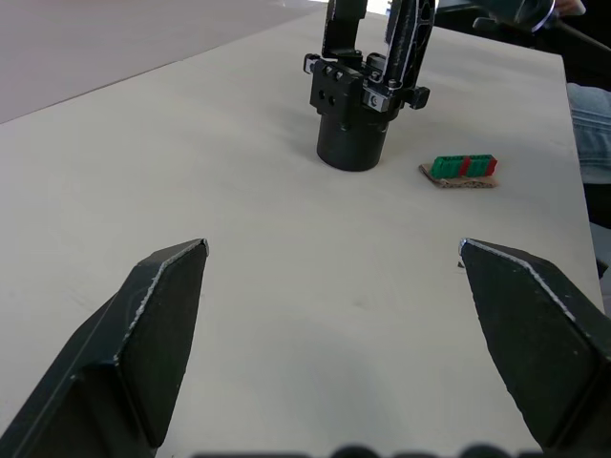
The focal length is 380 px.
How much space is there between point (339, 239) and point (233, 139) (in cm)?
12.1

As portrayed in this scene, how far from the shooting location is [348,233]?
0.22 meters

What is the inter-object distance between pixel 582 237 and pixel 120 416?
0.28m

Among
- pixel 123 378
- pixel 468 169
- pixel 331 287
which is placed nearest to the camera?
pixel 123 378

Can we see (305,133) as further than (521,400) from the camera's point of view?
Yes

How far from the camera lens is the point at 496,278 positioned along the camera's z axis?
0.08 metres

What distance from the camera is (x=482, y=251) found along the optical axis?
90 mm

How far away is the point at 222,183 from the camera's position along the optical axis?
9.39 inches

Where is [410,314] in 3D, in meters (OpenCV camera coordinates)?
(0.051, 0.042, 0.180)

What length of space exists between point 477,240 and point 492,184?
207mm

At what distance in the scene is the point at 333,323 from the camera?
0.17 metres

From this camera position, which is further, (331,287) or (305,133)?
(305,133)

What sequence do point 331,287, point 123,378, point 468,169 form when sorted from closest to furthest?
point 123,378 < point 331,287 < point 468,169

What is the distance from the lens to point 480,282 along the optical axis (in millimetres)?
91

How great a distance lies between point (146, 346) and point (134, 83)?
32.4 centimetres

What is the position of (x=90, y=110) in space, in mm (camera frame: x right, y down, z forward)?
(-163, -89, 284)

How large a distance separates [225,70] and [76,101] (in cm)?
14.3

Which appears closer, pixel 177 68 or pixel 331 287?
pixel 331 287

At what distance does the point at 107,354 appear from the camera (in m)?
0.06

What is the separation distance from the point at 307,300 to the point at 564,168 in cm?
26.5

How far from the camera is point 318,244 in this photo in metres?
0.21

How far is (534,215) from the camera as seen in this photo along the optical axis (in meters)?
0.26

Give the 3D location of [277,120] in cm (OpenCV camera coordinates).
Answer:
(-2.2, -8.7, 30.8)
